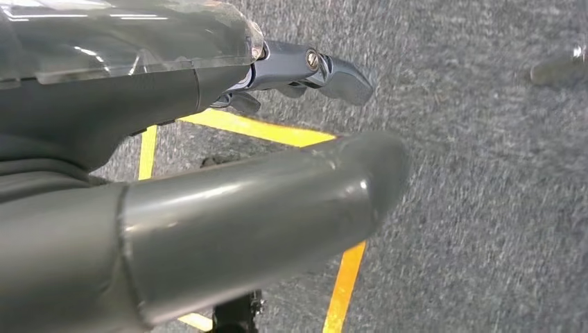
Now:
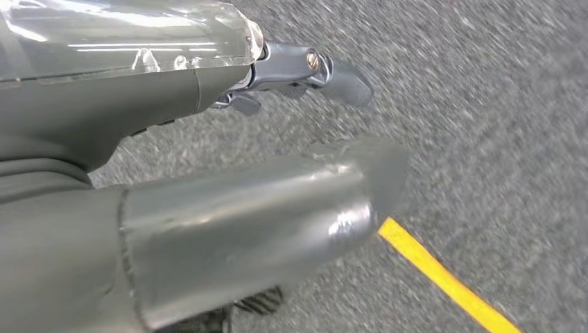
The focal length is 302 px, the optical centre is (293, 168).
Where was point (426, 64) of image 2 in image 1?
out of view
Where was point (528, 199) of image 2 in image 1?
[463, 46]
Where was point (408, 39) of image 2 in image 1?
out of view
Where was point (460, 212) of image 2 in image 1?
[411, 81]
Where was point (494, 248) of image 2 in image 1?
[451, 101]
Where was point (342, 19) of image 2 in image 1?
out of view
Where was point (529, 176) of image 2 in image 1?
[457, 26]
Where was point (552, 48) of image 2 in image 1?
out of view
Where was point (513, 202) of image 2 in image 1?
[452, 54]
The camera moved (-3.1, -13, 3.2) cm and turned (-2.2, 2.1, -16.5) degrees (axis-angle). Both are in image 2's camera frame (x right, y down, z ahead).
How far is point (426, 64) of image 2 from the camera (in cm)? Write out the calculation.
Same point in image 1: out of view, so can't triangulate
Depth by eye ≈ 33.7 cm
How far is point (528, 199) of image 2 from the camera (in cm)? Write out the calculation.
Same point in image 1: (463, 46)
Lens distortion: small
Without the rotation = (463, 46) rotated by (2.2, -2.1, 16.5) degrees = (480, 87)
Disparity in y = 87 - 199 = -112 px
Pixels from centre = 87 - 168 = -81 px
Depth = (focal length × move down - pixels from centre × move ahead) / disparity = (302 × (-13) - (-81) × 3.2) / (-112) = (-3926 - (-259.2)) / (-112) = -3666.8 / (-112) = 32.7 cm
